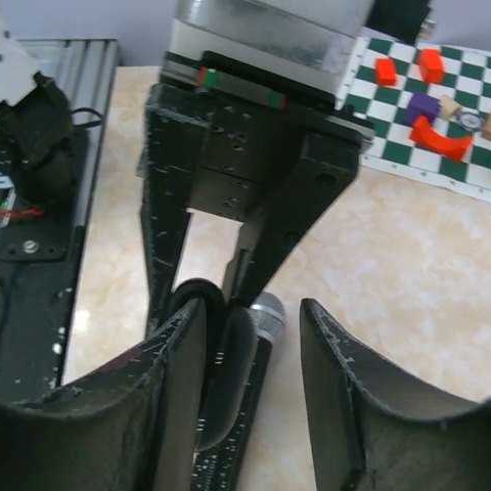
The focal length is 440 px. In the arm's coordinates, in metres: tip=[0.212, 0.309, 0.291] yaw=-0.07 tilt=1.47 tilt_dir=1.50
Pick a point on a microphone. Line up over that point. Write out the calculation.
Microphone: pixel (221, 459)
Going straight down, the gripper lands at: (248, 346)
Error right in the picture ≈ -0.012 m
Error up in the picture ≈ -0.007 m
Picture right, in the arm's axes = (cos(yaw), sin(yaw)) = (cos(-0.07), sin(-0.07)) = (0.998, -0.070)
Picture up, in the arm's axes = (-sin(yaw), cos(yaw)) = (0.070, 0.998)
Move = error right * picture right + error up * picture up = -0.012 * (0.998, -0.070) + (-0.007) * (0.070, 0.998) = (-0.012, -0.006) m
New position = tip + move = (0.212, 0.309) + (-0.012, -0.006) = (0.200, 0.303) m
Length of the move = sqrt((-0.012)^2 + (-0.006)^2) = 0.013 m
Lined up already (within 0.02 m)? 0.013 < 0.02, so yes
